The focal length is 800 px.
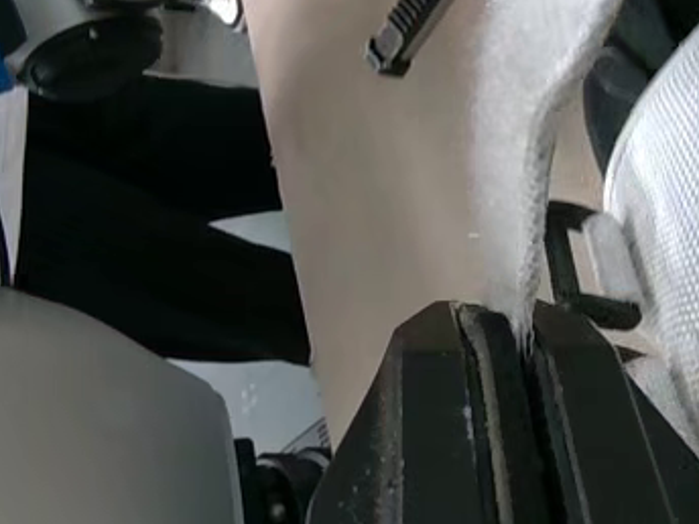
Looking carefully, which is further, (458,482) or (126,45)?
(126,45)

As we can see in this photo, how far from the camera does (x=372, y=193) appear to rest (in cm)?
31.2

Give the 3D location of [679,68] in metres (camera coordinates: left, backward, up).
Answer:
(-0.064, -0.146, 0.038)

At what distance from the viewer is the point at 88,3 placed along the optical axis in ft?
1.021

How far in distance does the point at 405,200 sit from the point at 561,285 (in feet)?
0.528

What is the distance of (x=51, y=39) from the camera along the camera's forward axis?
1.051 ft

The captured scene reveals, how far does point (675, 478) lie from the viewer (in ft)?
0.200

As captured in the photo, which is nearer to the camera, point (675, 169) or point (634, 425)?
point (634, 425)

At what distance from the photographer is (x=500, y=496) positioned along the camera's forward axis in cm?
6.1

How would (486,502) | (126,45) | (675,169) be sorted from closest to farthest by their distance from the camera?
(486,502) < (675,169) < (126,45)

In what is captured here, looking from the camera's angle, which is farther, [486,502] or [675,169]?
[675,169]

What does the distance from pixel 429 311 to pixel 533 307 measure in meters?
0.011

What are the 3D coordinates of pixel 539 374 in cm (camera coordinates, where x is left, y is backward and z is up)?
(-1.7, -7.0, -1.0)

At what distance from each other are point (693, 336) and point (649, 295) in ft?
0.063

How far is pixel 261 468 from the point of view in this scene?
0.379 meters

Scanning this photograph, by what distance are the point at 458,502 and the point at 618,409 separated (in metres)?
0.017

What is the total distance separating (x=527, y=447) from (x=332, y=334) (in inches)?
10.09

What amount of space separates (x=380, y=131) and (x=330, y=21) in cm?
7.6

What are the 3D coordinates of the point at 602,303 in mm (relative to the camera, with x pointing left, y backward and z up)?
(-44, -135, -7)

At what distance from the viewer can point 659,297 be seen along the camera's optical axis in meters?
0.134

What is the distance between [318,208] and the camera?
0.343 metres

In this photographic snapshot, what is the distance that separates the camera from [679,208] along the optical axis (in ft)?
0.439

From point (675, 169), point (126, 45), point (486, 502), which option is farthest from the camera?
point (126, 45)
